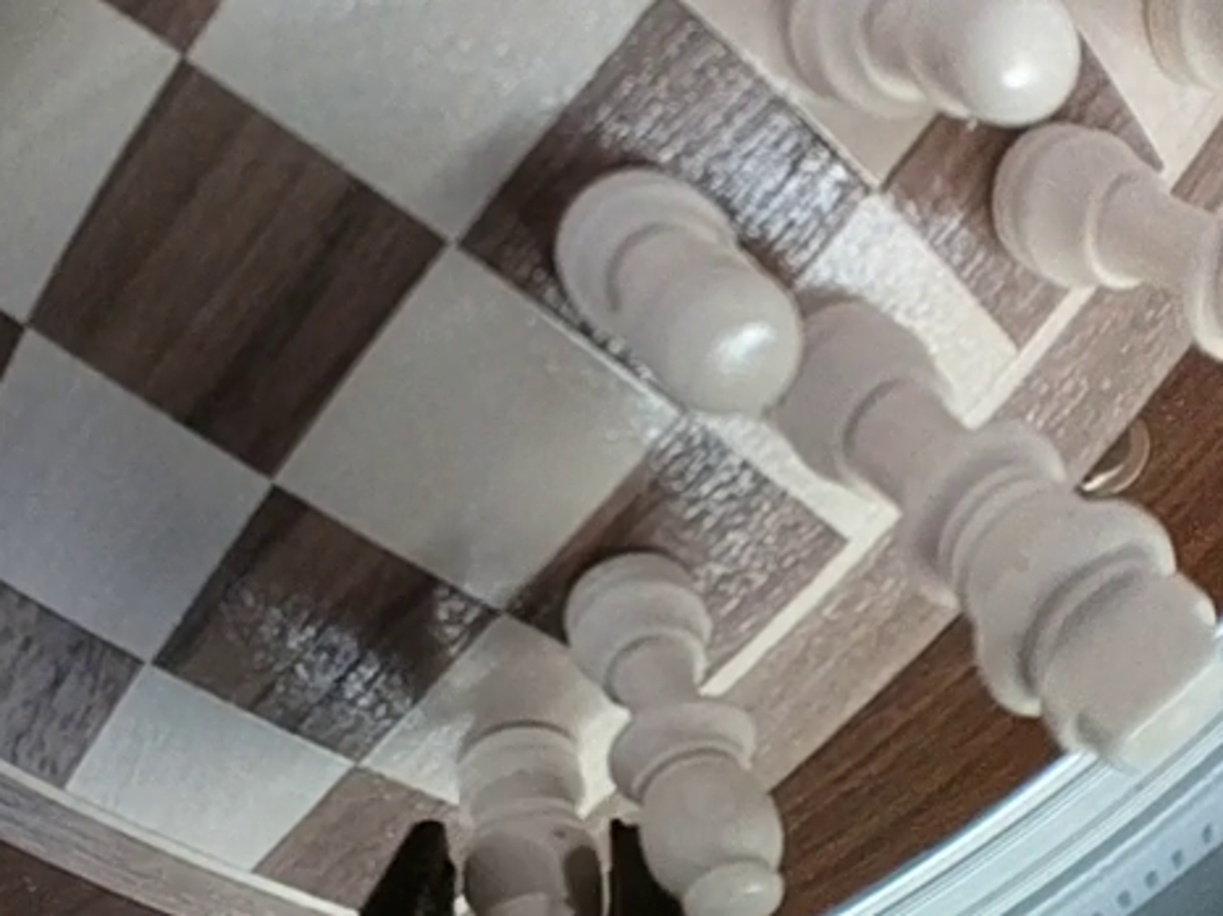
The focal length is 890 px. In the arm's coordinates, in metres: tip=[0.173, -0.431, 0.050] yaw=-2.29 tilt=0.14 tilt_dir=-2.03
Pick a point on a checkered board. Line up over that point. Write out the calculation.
Checkered board: pixel (195, 437)
Where the gripper would land: (534, 861)
Gap right in the picture ≈ -0.032 m
Gap up in the picture ≈ 0.049 m
Picture right, in the arm's axes = (cos(yaw), sin(yaw)) = (cos(-2.29), sin(-2.29)) = (-0.659, -0.752)
Picture up, in the arm's axes = (-sin(yaw), cos(yaw)) = (0.752, -0.659)
Move = gap right × picture right + gap up × picture up = -0.032 × (-0.659, -0.752) + 0.049 × (0.752, -0.659) = (0.058, -0.008) m
Goal = tip + move = (0.173, -0.431) + (0.058, -0.008) = (0.231, -0.439) m
Distance to move = √(0.058² + (-0.008)²) = 0.059 m
Lined up to begin with (within 0.02 m)? 0.059 ≥ 0.02, so no
